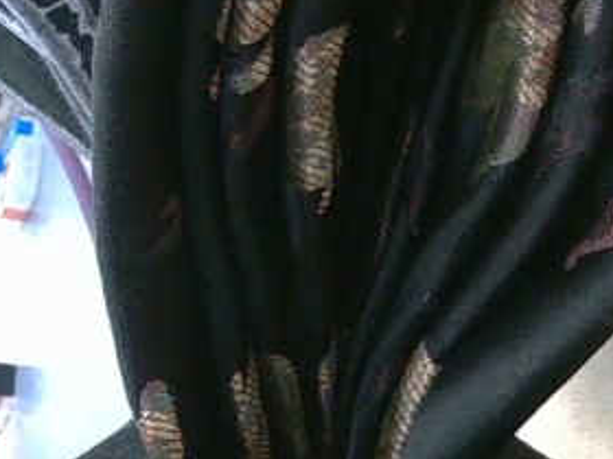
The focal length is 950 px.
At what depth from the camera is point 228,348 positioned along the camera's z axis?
0.309ft

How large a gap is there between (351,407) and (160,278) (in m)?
0.025

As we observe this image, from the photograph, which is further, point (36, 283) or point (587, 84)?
point (36, 283)

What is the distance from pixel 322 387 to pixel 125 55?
1.51 inches

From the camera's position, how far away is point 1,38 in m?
0.148

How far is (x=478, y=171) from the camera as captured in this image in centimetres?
9.2

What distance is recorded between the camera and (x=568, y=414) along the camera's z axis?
183 millimetres

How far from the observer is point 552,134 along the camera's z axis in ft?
0.289

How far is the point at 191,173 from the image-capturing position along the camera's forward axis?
8.9 centimetres

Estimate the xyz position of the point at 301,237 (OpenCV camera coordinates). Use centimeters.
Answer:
(0.0, 0.1, 9.3)

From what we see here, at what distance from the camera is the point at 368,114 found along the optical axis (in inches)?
3.75

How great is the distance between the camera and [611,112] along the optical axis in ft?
0.285

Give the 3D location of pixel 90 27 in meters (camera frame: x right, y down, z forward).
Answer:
(-0.026, -0.024, 0.115)

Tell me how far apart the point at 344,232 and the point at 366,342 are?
11 mm

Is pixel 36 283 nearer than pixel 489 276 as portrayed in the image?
No

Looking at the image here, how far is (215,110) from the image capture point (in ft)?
0.293

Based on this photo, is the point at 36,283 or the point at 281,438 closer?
the point at 281,438

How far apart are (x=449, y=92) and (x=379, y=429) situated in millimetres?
35

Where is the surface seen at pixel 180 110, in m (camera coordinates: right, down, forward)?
(-0.011, -0.011, 0.088)
